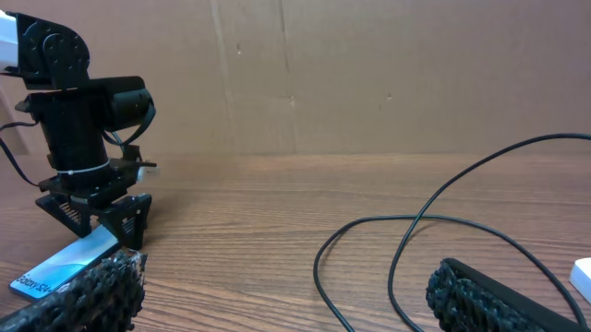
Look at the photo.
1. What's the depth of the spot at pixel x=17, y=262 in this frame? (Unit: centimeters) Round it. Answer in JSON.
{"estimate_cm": 42}
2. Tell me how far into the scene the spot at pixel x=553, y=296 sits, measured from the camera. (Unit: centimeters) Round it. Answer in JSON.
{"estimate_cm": 28}
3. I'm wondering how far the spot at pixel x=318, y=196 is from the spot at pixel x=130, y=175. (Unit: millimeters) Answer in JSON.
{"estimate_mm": 275}
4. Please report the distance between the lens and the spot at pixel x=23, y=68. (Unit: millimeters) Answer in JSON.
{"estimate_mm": 300}
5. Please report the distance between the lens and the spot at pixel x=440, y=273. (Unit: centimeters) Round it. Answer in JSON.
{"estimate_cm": 9}
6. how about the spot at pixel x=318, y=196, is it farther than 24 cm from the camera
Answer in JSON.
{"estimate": true}
